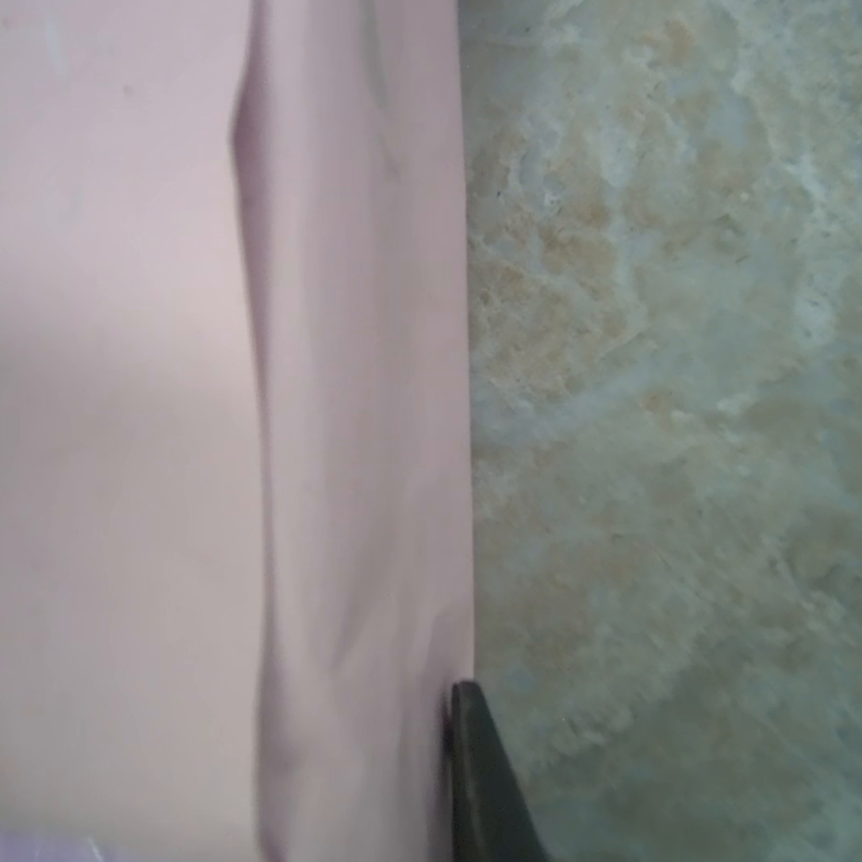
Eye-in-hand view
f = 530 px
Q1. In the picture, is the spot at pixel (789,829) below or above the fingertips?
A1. below

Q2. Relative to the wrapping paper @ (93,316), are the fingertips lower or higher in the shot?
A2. lower

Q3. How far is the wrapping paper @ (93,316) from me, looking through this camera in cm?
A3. 5.8 centimeters

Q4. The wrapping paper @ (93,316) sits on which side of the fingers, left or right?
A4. left

